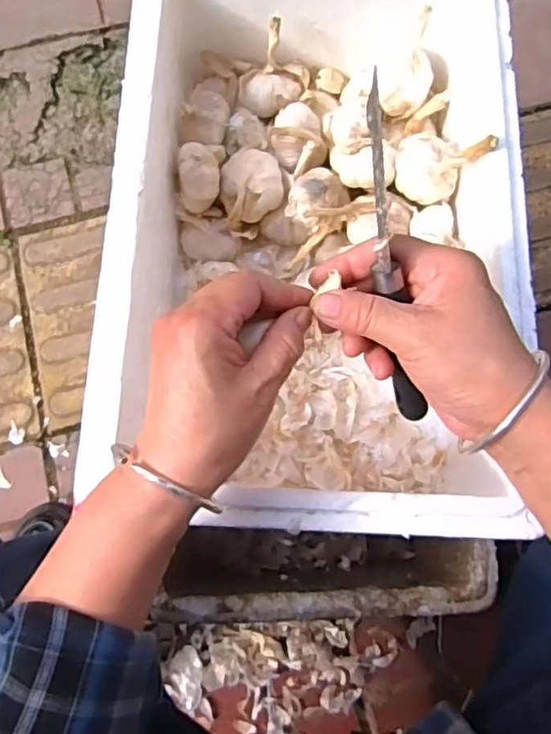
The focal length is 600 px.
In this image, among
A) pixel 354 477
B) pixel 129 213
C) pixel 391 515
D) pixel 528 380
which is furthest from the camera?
pixel 354 477

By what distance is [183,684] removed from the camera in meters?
0.738

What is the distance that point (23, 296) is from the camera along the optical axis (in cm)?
84.8

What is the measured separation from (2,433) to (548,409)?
0.731 metres

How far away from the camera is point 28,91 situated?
90.5 centimetres

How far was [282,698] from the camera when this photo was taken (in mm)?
742

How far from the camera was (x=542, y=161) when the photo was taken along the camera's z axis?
2.902 feet

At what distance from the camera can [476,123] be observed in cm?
53.3

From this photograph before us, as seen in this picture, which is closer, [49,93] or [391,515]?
[391,515]

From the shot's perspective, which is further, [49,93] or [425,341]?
[49,93]

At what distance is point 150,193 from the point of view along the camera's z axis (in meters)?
0.442

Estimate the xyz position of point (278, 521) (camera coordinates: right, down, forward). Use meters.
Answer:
(0.002, 0.094, 0.371)

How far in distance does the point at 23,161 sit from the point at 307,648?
781 mm

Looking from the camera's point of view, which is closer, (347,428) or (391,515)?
(391,515)

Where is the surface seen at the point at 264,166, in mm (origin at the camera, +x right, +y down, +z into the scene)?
(-9, -172, 509)

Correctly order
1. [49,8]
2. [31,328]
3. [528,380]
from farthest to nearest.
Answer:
[49,8]
[31,328]
[528,380]

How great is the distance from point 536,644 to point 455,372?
0.244 metres

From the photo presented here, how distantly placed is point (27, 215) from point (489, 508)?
76.6 cm

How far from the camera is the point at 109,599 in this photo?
26.9cm

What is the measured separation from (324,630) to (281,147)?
1.873 ft

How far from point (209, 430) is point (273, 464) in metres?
0.242

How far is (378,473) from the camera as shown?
1.656ft

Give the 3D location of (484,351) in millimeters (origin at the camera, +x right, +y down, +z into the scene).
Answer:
(95, -7, 275)
